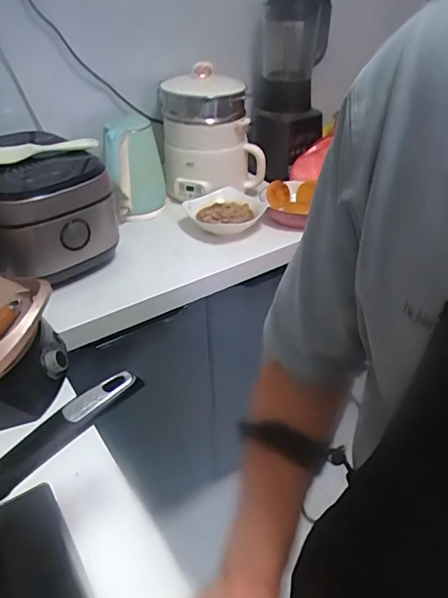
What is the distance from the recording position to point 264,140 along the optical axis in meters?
1.33

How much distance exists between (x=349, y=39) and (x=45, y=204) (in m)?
1.04

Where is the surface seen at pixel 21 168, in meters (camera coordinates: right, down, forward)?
(-0.361, -0.233, 0.852)

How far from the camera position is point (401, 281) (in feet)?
0.84

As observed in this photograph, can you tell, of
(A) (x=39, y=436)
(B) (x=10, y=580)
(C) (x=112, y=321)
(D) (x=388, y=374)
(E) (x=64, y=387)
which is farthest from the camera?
(C) (x=112, y=321)

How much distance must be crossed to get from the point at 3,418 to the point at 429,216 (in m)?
0.62

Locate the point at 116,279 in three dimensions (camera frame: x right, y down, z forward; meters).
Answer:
(-0.221, -0.041, 0.985)

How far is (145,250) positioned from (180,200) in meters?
0.23

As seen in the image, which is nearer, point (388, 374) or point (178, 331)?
point (388, 374)

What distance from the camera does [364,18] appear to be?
1377 millimetres

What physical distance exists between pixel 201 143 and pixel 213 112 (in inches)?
2.92

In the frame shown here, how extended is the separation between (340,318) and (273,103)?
43.02 inches

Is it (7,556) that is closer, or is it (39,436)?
(39,436)

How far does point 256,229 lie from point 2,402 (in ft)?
2.17

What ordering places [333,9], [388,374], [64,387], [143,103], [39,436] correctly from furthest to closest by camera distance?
[333,9] > [143,103] > [64,387] > [39,436] > [388,374]

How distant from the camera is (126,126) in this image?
3.352ft

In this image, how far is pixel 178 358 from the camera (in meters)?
1.03

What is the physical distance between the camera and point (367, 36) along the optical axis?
1.41 meters

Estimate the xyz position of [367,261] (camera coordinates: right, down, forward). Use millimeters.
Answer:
(81, -21, 272)

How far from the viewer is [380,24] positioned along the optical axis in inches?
56.00

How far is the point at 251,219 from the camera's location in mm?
1073

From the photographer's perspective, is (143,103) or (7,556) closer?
(7,556)

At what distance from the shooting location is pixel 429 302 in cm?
24.1
